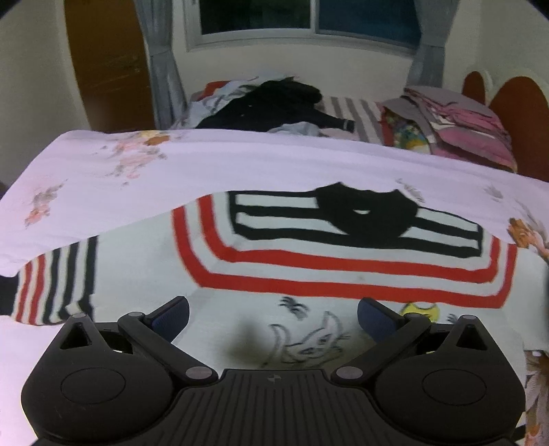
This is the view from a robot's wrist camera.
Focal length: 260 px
* **the surface at <112, 411> camera range:** 39 mm
* **lens-to-surface at <342, 27> distance:** 1260 mm
* **camera-to-surface at <108, 168> distance:** 439 mm
* **the surface at <197, 160> distance to camera:** 445 mm
* **true distance the surface at <112, 411> to the surface at <469, 181>:** 587 mm
* **closest between the surface at <469, 181> and the surface at <300, 269>:** the surface at <300, 269>
* **depth to the surface at <382, 322>:** 110 mm
* **true distance the surface at <300, 269> to the surface at <382, 322>:** 177 mm
